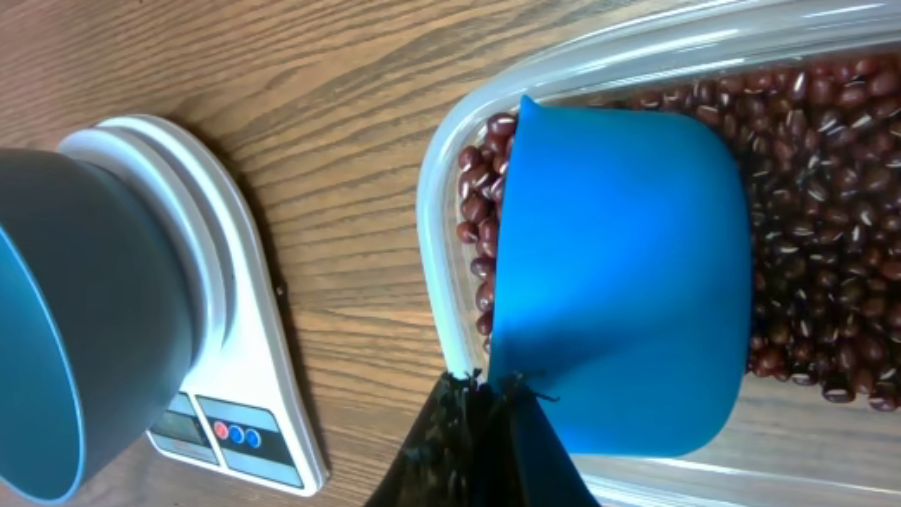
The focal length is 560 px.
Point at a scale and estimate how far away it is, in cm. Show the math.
Position in the image: (230, 428)
Opposite edges: (135, 116), (247, 480)
Size in the image = √((247 − 135)² + (480 − 116)²) = 381 px
Physical size ≈ 21.9 cm
Distance from the camera = focal length × physical size / size in the image = 560 × 21.9 / 381 = 32.2 cm
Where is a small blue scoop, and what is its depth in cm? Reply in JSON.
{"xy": [623, 289], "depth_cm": 10.7}
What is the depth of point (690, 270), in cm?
11.0
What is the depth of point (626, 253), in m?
0.108
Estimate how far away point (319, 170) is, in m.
0.265
